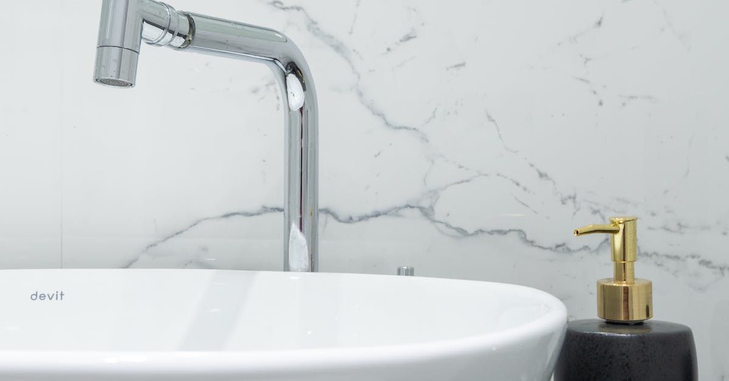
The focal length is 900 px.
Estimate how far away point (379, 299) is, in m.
0.594
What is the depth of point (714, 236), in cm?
70.1
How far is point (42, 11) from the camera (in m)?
0.709
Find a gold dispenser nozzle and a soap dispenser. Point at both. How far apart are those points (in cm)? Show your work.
Gold dispenser nozzle: at (623, 280), depth ≈ 56.2 cm
Soap dispenser: at (626, 325), depth ≈ 55.3 cm
Offset in the image plane ≈ 2.7 cm
Depth offset = 56.2 − 55.3 = 0.9 cm
Straight-line distance = √(offset in the image plane² + depth offset²) = √(2.7² + 0.9²) = 2.8 cm
